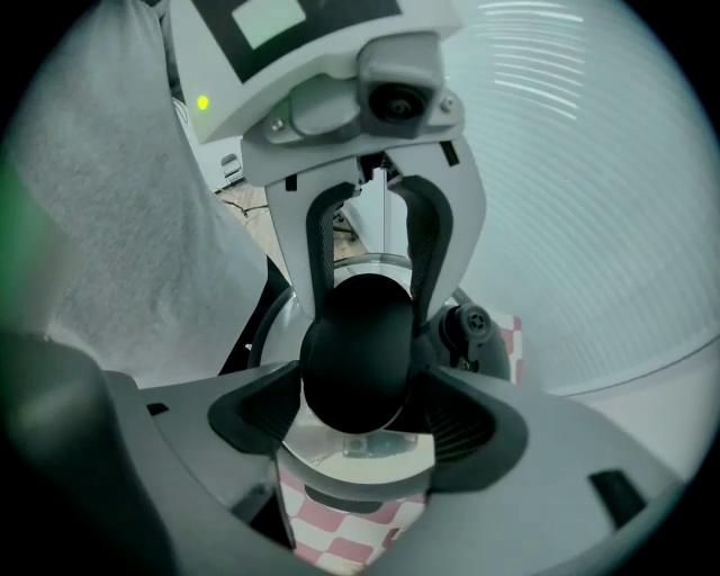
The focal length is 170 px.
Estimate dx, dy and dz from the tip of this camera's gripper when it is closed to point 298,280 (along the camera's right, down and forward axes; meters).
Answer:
(-0.036, -0.056, 0.006)

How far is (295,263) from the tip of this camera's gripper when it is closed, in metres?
0.08

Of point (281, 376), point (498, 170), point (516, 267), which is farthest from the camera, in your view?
point (516, 267)

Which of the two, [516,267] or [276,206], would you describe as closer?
[276,206]

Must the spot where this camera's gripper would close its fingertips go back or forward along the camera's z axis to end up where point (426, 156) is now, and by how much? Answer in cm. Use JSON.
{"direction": "back", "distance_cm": 3.1}

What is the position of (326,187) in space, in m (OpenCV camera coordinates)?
(-0.019, -0.055, 0.087)

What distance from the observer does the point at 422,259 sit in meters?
0.11

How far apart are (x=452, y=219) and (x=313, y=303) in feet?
0.34

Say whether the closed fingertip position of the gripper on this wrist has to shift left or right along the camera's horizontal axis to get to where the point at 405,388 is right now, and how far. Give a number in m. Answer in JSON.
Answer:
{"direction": "right", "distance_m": 0.029}

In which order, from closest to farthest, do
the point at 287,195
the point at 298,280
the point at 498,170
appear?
the point at 287,195 → the point at 298,280 → the point at 498,170

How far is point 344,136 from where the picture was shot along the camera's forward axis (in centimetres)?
7.1

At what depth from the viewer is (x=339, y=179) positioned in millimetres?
85

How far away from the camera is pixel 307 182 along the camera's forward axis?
86 millimetres

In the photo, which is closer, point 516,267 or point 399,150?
point 399,150

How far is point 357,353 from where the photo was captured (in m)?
0.08

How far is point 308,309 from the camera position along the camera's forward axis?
0.393 feet

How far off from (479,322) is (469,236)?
6.0 cm

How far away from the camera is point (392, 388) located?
0.232 feet

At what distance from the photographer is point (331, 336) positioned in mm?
91

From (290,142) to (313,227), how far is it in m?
0.05

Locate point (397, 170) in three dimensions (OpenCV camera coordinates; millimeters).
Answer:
(21, -64, 83)

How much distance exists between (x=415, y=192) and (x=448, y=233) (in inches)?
1.25

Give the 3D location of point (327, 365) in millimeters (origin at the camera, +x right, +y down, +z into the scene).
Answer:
(-16, 39, 79)

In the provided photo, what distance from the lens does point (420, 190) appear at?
0.290ft

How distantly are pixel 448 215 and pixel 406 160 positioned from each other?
0.04 metres

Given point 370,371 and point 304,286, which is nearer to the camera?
point 370,371

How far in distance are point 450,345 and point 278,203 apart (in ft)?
0.47
